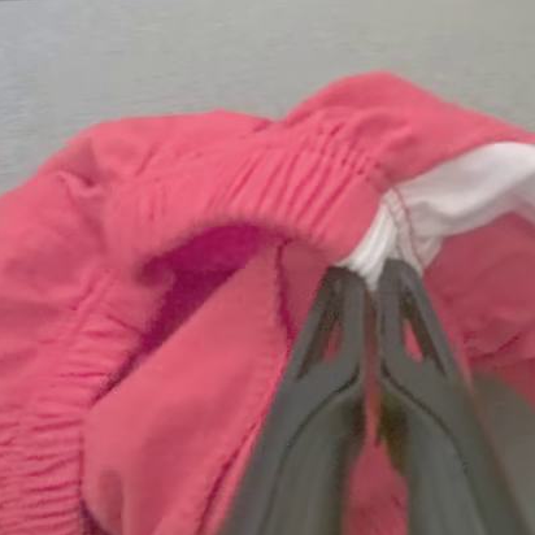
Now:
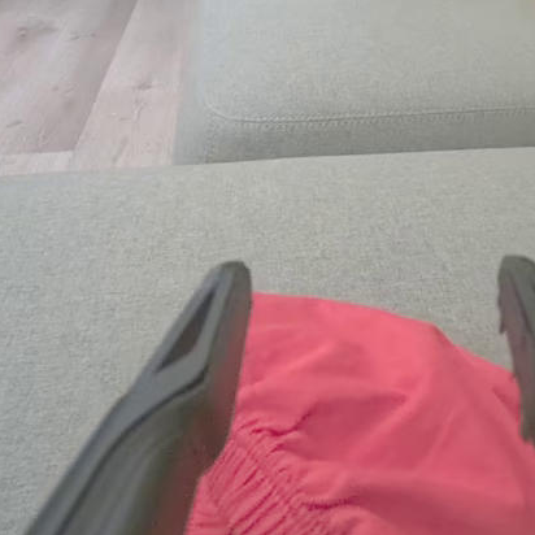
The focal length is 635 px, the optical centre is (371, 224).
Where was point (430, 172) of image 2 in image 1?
[251, 16]
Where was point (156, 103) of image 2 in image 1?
out of view
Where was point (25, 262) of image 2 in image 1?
out of view
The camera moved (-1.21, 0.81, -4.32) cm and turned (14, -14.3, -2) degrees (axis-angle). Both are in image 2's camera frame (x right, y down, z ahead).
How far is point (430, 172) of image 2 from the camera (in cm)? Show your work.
In image 1: (251, 16)
Lens distortion: small
Corrected for the turn = (251, 16) rotated by (-14, 14.3, 2) degrees = (418, 179)
Shift in x = 418 − 430 = -12 px
Pixels from centre = 418 − 371 = 47 px
Depth = (focal length × move right − pixels from centre × move ahead) ÷ shift = (635 × (-1.21) − 47 × (-4.32)) ÷ (-12) = (-768.35 − (-203.04)) ÷ (-12) = -565.31 ÷ (-12) = 47.1 cm
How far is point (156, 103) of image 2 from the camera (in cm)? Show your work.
In image 1: out of view, so can't triangulate
Depth by eye ≈ 148.1 cm
